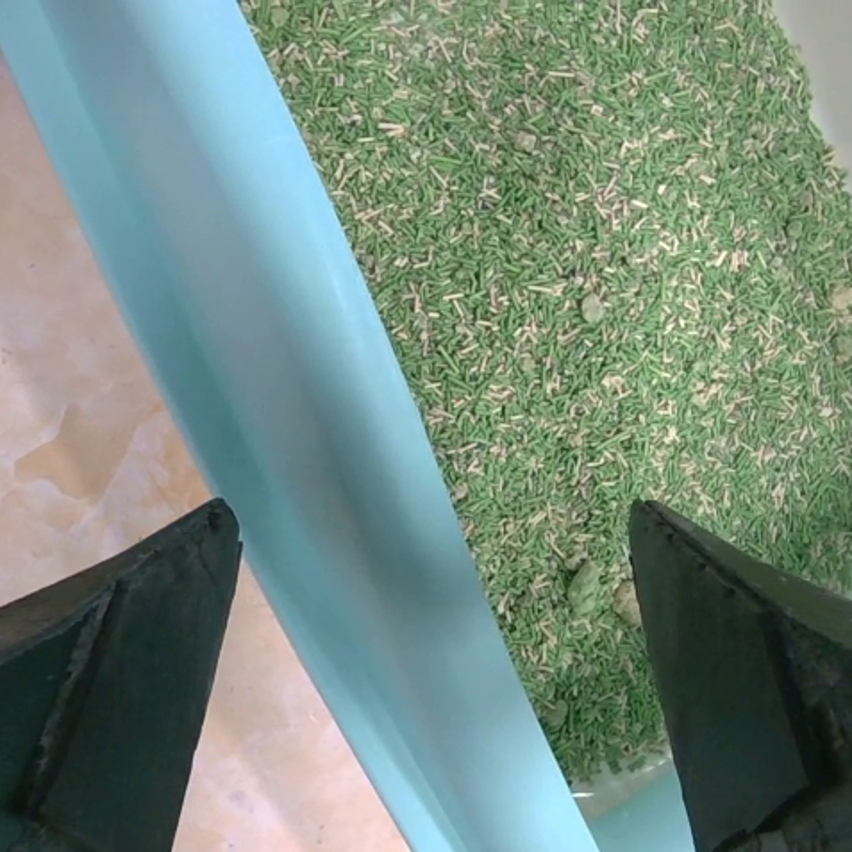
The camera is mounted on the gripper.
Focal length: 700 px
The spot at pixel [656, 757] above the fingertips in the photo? No.
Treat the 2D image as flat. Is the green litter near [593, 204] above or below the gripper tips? Above.
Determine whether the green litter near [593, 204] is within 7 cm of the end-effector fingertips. No.
